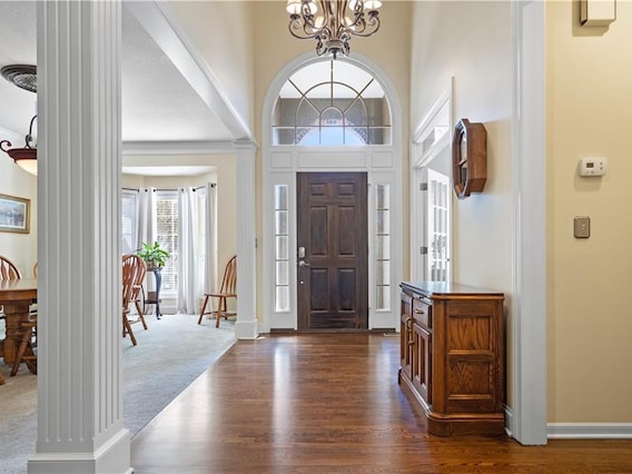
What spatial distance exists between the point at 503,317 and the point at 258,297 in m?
3.65

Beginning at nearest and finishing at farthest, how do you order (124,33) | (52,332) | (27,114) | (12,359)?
(52,332) → (124,33) → (12,359) → (27,114)

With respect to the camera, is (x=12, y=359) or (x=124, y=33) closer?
(x=124, y=33)

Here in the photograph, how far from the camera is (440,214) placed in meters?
4.97

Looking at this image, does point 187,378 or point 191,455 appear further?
point 187,378

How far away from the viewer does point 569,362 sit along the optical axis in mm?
2347

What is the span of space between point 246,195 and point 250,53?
1755mm

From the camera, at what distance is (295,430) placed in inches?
100

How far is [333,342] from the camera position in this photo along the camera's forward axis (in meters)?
5.02

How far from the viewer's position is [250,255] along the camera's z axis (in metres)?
5.28

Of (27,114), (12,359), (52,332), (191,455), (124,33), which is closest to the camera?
(52,332)

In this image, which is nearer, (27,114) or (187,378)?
(187,378)

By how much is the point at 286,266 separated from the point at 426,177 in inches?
82.4

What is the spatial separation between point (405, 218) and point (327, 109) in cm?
175

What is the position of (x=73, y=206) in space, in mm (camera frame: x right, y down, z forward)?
(-985, -125, 1818)

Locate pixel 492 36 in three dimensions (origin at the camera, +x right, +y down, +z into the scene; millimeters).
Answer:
(1091, -1241, 2670)

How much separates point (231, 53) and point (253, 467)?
12.3 ft

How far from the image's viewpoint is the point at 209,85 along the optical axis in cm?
355

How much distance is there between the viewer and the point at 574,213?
2352mm

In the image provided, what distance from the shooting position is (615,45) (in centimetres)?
236

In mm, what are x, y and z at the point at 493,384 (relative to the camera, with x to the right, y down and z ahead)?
(993, 824, 2415)

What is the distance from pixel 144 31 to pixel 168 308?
5.48 m

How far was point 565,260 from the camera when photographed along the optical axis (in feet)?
7.72
